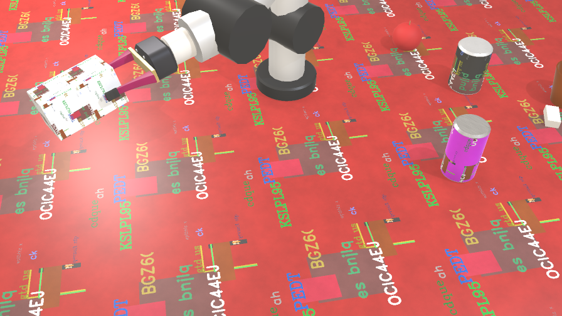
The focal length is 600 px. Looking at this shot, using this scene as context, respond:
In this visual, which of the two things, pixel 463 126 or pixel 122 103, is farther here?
pixel 463 126

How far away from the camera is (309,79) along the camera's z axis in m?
1.31

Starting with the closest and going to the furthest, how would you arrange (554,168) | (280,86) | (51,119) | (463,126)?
(51,119)
(463,126)
(554,168)
(280,86)

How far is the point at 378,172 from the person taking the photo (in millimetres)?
1156

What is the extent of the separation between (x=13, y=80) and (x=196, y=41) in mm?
609

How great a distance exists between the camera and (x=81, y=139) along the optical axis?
1204 millimetres

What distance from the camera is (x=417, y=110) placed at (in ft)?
4.25

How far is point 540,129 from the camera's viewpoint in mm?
1260

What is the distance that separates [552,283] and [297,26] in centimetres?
65.3

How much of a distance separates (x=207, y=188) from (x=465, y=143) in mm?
478

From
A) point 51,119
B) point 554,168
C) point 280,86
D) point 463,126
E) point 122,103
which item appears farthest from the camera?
point 280,86

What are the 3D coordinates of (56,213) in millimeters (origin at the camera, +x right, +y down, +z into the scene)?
(-400, 99, 1063)

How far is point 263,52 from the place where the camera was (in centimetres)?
143.8

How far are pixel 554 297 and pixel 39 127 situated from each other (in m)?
1.02

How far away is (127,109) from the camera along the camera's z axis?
1.27 metres

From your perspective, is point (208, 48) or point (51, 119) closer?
point (51, 119)

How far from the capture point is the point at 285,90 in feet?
4.21

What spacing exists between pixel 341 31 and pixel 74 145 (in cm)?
71.7

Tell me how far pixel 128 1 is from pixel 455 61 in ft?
2.84

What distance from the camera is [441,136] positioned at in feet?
4.06

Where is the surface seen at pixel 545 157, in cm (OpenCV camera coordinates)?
(53.1, -0.1, 119.8)

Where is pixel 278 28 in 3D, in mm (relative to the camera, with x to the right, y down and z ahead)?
(-4, -260, 1197)

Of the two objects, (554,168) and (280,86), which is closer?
(554,168)
